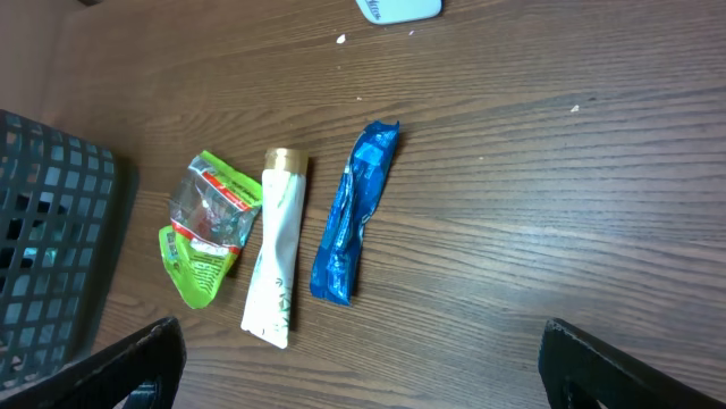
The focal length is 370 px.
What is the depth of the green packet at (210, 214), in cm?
45.3
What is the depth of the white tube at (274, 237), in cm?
40.5
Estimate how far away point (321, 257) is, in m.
0.375
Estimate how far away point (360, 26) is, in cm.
43.6
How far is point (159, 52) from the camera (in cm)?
62.2
